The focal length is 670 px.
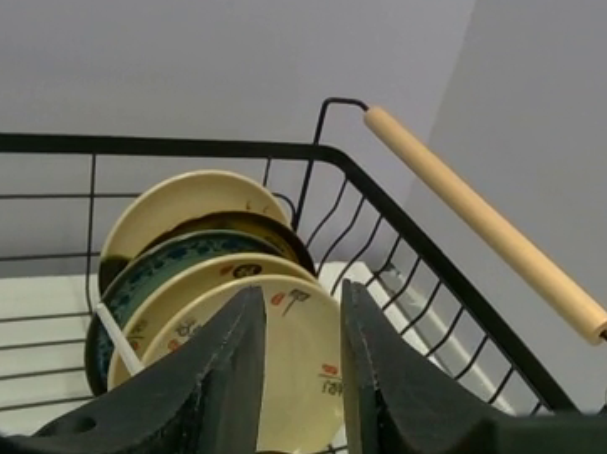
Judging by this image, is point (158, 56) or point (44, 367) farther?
point (158, 56)

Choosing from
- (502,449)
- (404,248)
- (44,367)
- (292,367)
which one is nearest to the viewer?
(502,449)

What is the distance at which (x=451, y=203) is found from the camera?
0.422 meters

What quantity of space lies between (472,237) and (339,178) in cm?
13.8

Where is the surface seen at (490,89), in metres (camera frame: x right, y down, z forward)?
(0.170, -0.125, 0.595)

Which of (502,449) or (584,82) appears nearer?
(502,449)

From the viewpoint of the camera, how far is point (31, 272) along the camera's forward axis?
56.6 centimetres

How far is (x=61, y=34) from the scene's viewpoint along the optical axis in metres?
0.493

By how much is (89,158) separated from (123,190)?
0.041 metres

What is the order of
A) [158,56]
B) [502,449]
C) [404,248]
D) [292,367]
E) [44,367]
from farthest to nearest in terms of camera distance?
[404,248], [158,56], [44,367], [292,367], [502,449]

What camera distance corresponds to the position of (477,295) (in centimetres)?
40.1

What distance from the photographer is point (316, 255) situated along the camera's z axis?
2.227ft

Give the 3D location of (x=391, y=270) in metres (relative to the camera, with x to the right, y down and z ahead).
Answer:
(0.094, 0.046, 0.707)

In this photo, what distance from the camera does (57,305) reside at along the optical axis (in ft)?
1.742

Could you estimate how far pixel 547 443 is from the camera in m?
0.033

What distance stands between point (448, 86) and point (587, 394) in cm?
31.4

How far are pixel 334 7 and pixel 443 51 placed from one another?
126 mm

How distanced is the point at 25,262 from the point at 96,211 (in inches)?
2.85

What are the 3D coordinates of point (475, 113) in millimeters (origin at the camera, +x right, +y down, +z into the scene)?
(161, -107, 613)

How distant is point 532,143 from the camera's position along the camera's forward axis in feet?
1.805

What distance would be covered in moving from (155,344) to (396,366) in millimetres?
292

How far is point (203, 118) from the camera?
572 millimetres

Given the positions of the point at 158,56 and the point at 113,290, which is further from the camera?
the point at 158,56
